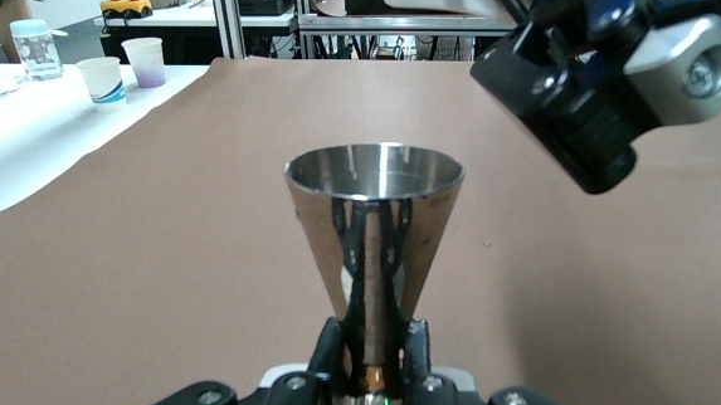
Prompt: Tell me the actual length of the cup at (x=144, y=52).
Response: 97 millimetres.

